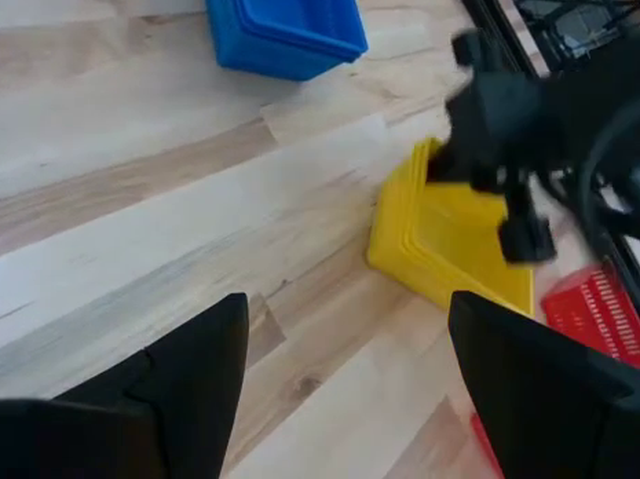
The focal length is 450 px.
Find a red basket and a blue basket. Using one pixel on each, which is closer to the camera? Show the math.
Red basket: at (599, 293), depth ≈ 58.0 cm
Blue basket: at (296, 43), depth ≈ 33.0 cm
Depths: 33.0 < 58.0
Answer: blue basket
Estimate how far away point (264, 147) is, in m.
0.359
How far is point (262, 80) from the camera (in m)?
0.379
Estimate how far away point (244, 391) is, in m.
0.290
